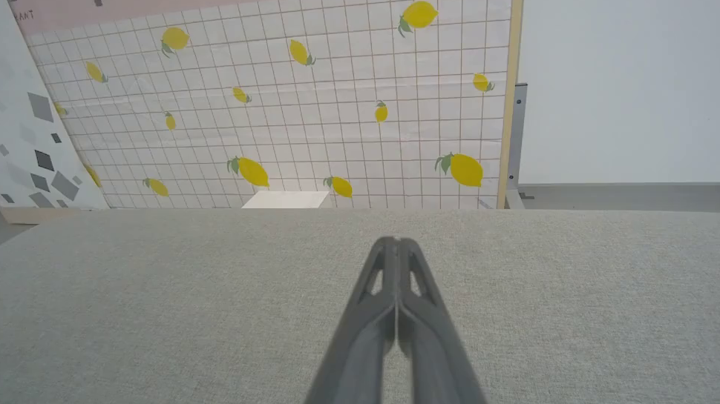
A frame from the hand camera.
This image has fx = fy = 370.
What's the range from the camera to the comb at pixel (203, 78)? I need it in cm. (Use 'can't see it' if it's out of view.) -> can't see it
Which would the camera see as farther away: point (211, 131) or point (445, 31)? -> Point (211, 131)
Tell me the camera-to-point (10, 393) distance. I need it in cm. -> 26.5 centimetres
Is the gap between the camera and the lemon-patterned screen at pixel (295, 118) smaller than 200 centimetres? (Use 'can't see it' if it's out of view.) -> Yes
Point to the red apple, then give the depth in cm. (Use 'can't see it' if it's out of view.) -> can't see it
